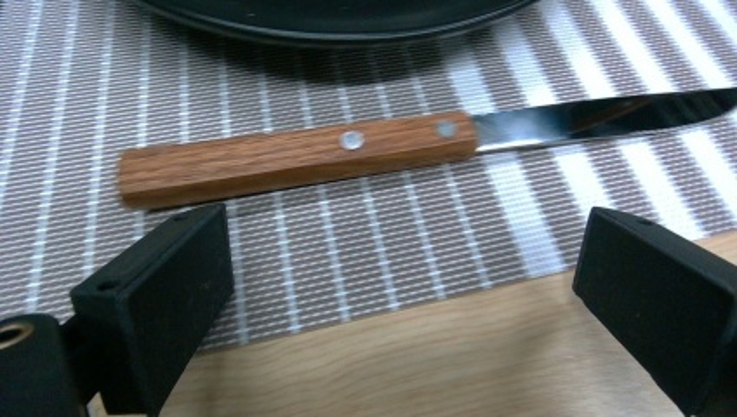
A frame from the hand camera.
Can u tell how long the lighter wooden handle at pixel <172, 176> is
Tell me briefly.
Around 3.8 in long.
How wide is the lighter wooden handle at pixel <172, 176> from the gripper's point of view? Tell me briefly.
Around 0.6 in, I'd say.
